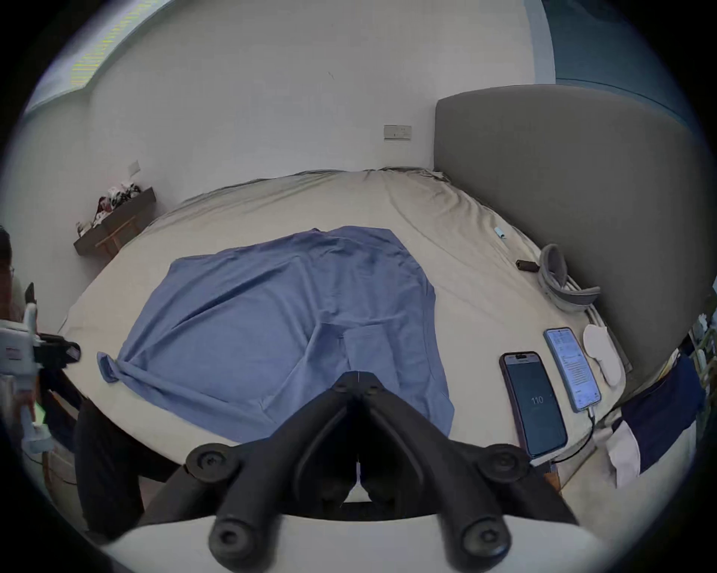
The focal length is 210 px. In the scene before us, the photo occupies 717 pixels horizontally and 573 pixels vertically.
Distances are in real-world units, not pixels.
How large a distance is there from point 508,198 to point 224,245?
0.963 m

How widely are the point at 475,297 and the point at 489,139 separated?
27.36 inches

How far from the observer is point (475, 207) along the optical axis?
0.723 m

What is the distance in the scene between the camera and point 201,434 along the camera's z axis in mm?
189

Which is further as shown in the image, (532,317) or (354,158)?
(354,158)

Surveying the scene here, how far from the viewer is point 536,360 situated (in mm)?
245

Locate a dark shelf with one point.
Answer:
(115, 220)

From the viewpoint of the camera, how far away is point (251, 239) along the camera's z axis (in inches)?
22.82

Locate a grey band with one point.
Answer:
[558,278]

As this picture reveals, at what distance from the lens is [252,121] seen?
99.9cm

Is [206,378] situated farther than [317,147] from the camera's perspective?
No

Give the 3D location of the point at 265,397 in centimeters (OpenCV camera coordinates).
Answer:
(-12.4, 14.8, 24.3)

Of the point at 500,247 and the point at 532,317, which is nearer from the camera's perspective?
the point at 532,317

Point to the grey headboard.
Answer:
[562, 175]

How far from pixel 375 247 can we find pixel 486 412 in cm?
39.0

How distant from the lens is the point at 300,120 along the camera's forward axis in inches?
41.00

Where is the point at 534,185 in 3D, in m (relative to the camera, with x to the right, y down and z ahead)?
(0.524, -0.302, 0.442)

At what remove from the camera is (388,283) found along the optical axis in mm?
401

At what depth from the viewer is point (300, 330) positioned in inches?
12.76

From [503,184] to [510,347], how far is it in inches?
24.51
